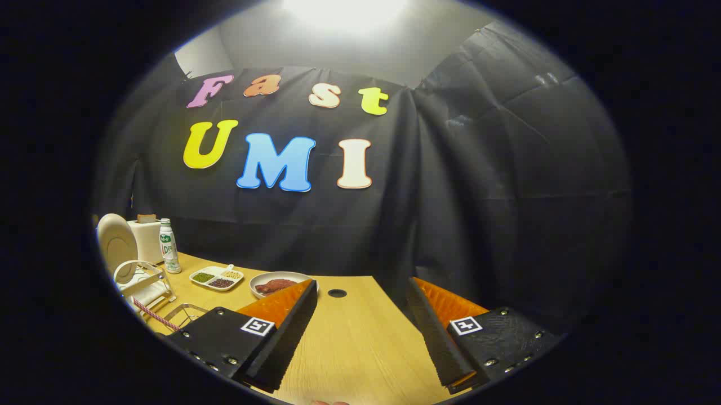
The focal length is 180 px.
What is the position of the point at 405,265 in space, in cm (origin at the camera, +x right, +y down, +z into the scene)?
(19.6, 30.6, 83.0)

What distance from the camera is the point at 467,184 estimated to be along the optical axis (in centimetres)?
62.7

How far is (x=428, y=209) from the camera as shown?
81.0 cm

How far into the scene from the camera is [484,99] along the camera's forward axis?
1.623ft

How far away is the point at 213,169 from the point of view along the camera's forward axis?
63.1 cm

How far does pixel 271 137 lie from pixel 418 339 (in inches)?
39.67

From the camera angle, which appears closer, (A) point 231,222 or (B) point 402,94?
(A) point 231,222

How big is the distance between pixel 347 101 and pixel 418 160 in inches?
22.92

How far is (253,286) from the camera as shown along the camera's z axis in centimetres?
39.4

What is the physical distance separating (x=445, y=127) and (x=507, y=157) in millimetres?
407

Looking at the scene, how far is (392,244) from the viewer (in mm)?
850

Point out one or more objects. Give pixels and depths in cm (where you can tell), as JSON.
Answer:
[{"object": "light wooden tabletop", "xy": [348, 343], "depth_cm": 22.8}, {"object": "bright overhead lamp", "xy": [345, 12]}]

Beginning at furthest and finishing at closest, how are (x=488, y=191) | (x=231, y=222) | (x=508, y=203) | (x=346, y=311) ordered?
(x=231, y=222) > (x=488, y=191) > (x=508, y=203) > (x=346, y=311)

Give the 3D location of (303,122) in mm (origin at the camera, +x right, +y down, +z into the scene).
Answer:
(-316, -518, 813)

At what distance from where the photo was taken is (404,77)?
1.091m

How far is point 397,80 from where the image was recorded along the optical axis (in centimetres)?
107.3

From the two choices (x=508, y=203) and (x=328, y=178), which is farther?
(x=328, y=178)

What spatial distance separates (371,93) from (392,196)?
81.9 cm
